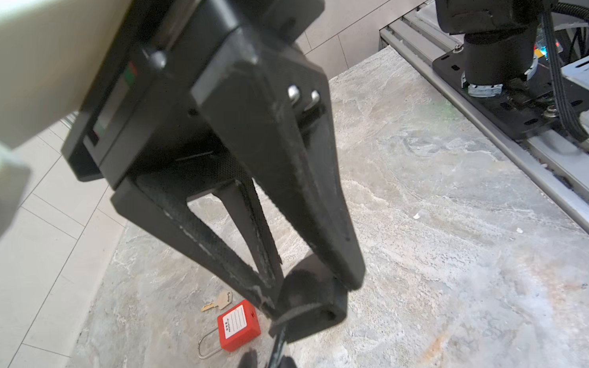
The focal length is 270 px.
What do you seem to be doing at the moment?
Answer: Gripping a dark object
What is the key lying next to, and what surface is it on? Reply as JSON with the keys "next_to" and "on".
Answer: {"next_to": "red padlock", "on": "grey stone-patterned surface"}
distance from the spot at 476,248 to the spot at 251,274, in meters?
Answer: Roughly 0.248 m
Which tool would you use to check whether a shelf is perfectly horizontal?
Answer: A spirit level
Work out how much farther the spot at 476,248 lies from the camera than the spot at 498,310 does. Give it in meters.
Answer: Roughly 0.039 m
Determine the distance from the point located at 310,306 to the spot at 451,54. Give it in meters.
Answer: Roughly 0.482 m
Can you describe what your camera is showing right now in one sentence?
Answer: A black gripper is holding a dark object above a grey, stone-patterned surface, with a red padlock and a key lying nearby and other robot hardware on a metal rail at the upper right.
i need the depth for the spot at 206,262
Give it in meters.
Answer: Roughly 0.094 m
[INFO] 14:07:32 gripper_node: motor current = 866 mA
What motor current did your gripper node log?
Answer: The logged motor current was 866 mA.
